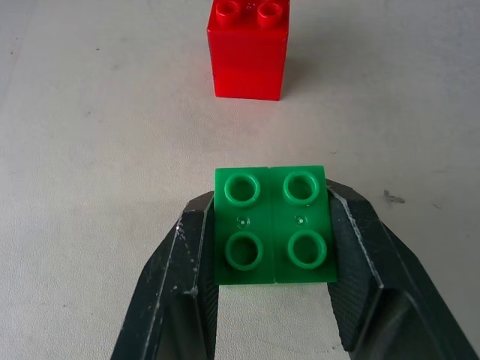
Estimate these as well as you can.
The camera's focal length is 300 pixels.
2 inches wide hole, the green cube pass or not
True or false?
true
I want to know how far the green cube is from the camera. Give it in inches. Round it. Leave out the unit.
3
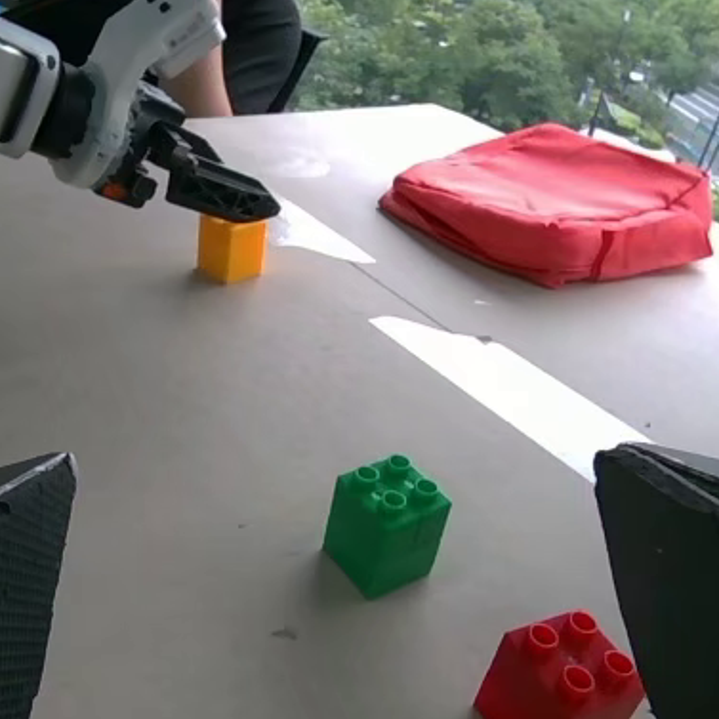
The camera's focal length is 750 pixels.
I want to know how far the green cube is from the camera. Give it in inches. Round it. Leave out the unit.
10
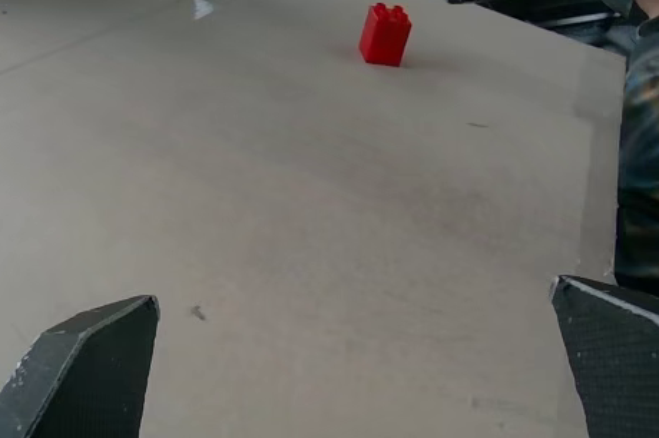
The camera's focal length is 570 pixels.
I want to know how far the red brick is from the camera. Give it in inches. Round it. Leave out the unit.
18
